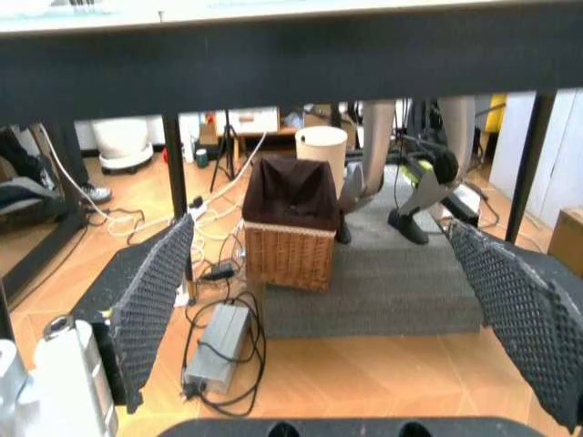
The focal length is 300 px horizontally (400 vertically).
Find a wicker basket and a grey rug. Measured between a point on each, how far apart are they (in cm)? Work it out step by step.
Wicker basket: pixel (286, 255), depth ≈ 101.7 cm
Grey rug: pixel (395, 286), depth ≈ 106.7 cm
Offset in the image plane ≈ 40.5 cm
Depth offset = 106.7 - 101.7 = 5.0 cm
Distance = √(offset in the image plane² + depth offset²) = √(40.5² + 5.0²) = 40.8 cm
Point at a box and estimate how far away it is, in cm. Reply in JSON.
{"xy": [566, 248], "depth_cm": 121.2}
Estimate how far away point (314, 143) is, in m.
1.396
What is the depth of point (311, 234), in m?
0.988
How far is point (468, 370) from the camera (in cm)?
93.7
